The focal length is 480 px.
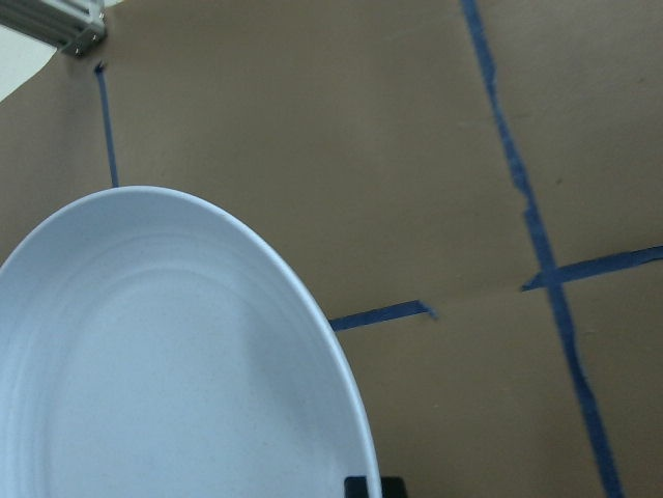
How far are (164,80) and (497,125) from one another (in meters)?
0.345

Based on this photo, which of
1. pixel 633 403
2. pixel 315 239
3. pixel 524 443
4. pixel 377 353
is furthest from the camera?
pixel 315 239

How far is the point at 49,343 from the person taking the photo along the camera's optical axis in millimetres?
219

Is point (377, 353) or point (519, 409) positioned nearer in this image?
point (519, 409)

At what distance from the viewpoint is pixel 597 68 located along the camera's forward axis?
11.75 inches

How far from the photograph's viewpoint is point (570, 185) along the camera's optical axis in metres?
0.302

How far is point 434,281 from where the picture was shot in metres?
0.342

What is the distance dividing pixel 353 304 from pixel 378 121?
0.143m

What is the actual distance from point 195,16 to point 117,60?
0.396 feet

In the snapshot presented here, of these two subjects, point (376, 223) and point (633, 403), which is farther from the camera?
point (376, 223)

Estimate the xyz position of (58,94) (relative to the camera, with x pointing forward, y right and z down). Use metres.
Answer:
(0.590, -0.339, -0.188)

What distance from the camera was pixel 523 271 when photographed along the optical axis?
313mm

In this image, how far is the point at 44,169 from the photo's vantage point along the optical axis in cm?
59.7

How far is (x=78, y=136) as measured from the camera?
565mm

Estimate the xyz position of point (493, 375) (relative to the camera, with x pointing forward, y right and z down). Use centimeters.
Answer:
(31.9, 10.7, 8.5)

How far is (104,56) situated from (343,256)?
39.1 centimetres

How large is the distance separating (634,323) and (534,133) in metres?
0.132

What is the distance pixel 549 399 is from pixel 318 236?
203mm

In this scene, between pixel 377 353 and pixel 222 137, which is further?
pixel 222 137

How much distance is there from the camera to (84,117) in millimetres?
560

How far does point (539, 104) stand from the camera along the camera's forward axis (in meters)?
0.314

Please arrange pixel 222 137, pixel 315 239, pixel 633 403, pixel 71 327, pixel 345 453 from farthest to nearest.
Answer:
1. pixel 222 137
2. pixel 315 239
3. pixel 633 403
4. pixel 71 327
5. pixel 345 453

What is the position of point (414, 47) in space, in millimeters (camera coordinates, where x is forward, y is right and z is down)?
(360, 62, -150)
